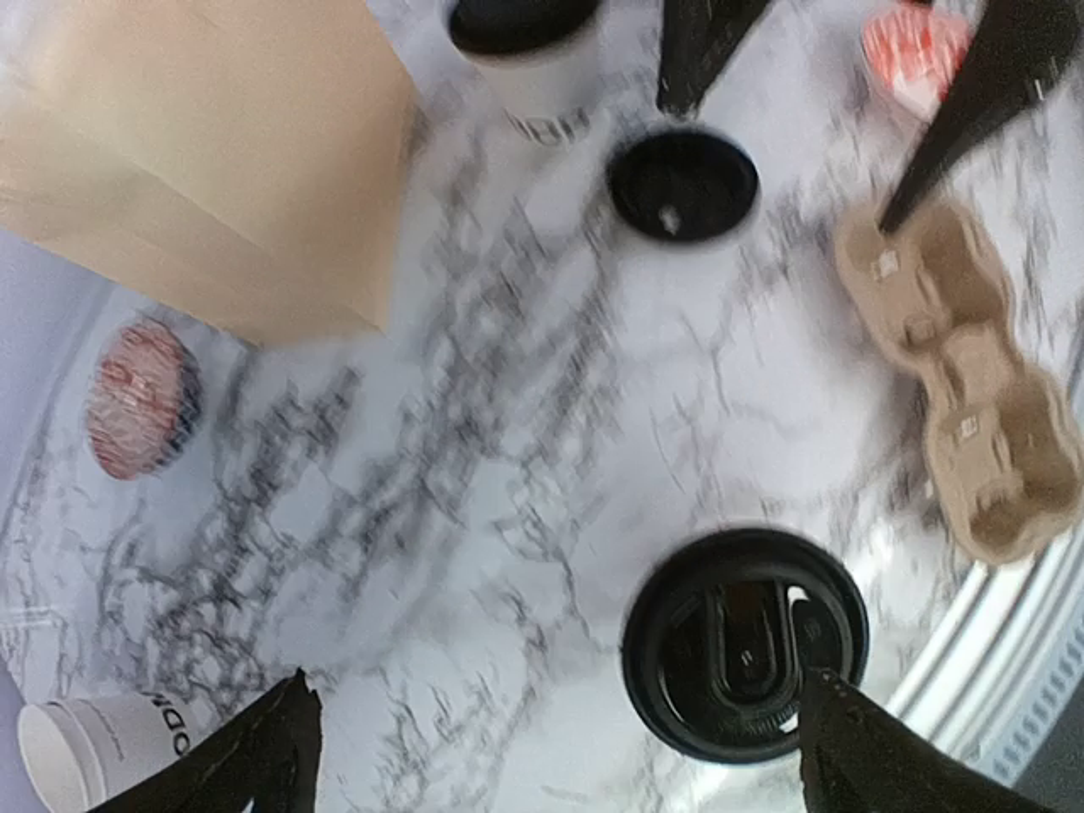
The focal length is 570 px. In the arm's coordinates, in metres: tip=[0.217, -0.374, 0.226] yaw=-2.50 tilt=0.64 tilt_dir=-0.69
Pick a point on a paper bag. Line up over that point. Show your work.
Paper bag: at (200, 151)
Where the gripper would land: (628, 586)
Gap right in the image: about -0.146 m
Gap up in the image: about 0.174 m
Image right, in the arm's axes = (cos(yaw), sin(yaw)) = (cos(-2.50), sin(-2.50)) = (-0.801, -0.598)
Image up, in the arm's axes = (-sin(yaw), cos(yaw)) = (0.598, -0.801)
Move = gap right * image right + gap up * image up = -0.146 * (-0.801, -0.598) + 0.174 * (0.598, -0.801) = (0.221, -0.052) m
Goal = tip + move = (0.217, -0.374) + (0.221, -0.052) = (0.438, -0.426) m
Distance to move = sqrt(0.221^2 + (-0.052)^2) = 0.227 m
Lined up to begin with (within 0.02 m)? 0.227 >= 0.02, so no
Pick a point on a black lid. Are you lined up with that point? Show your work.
Black lid: at (483, 26)
Where the gripper would land: (628, 586)
Gap right in the image: about -0.050 m
Gap up in the image: about 0.279 m
Image right, in the arm's axes = (cos(yaw), sin(yaw)) = (cos(-2.50), sin(-2.50)) = (-0.801, -0.598)
Image up, in the arm's axes = (-sin(yaw), cos(yaw)) = (0.598, -0.801)
Move = gap right * image right + gap up * image up = -0.050 * (-0.801, -0.598) + 0.279 * (0.598, -0.801) = (0.207, -0.194) m
Goal = tip + move = (0.217, -0.374) + (0.207, -0.194) = (0.424, -0.568) m
Distance to move = sqrt(0.207^2 + (-0.194)^2) = 0.284 m
Lined up (within 0.02 m)? 0.284 >= 0.02, so no
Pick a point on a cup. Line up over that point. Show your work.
Cup: at (532, 49)
Where the gripper would land: (628, 586)
Gap right in the image: about -0.027 m
Gap up in the image: about 0.265 m
Image right, in the arm's axes = (cos(yaw), sin(yaw)) = (cos(-2.50), sin(-2.50)) = (-0.801, -0.598)
Image up, in the arm's axes = (-sin(yaw), cos(yaw)) = (0.598, -0.801)
Move = gap right * image right + gap up * image up = -0.027 * (-0.801, -0.598) + 0.265 * (0.598, -0.801) = (0.180, -0.196) m
Goal = tip + move = (0.217, -0.374) + (0.180, -0.196) = (0.397, -0.570) m
Distance to move = sqrt(0.180^2 + (-0.196)^2) = 0.266 m
Lined up to begin with (within 0.02 m)? 0.266 >= 0.02, so no
